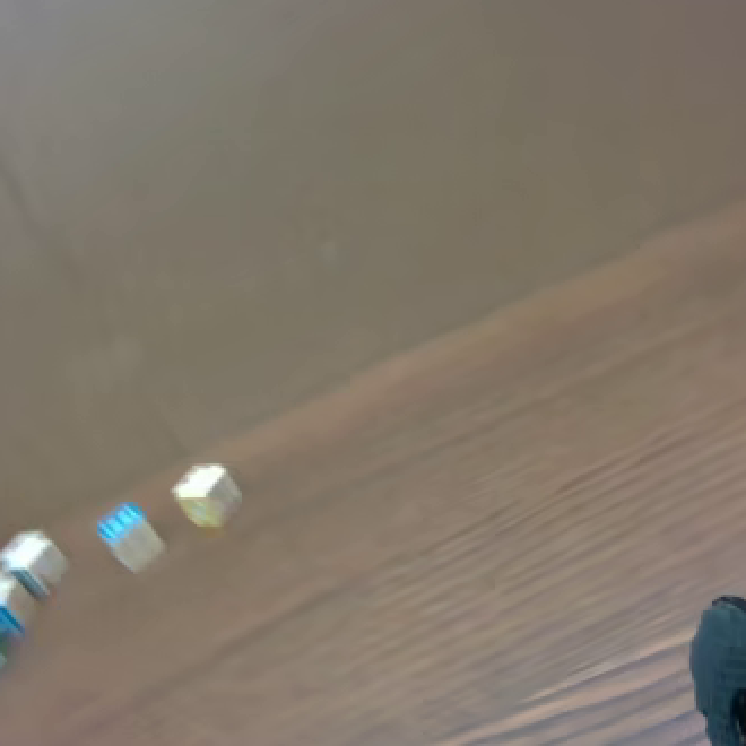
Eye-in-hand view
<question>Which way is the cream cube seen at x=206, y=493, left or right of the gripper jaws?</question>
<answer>left</answer>
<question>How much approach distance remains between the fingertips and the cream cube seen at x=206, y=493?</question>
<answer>35.9 cm</answer>
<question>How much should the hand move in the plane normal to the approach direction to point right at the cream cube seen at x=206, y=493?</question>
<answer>9.9 cm to the left, then 22.6 cm down</answer>
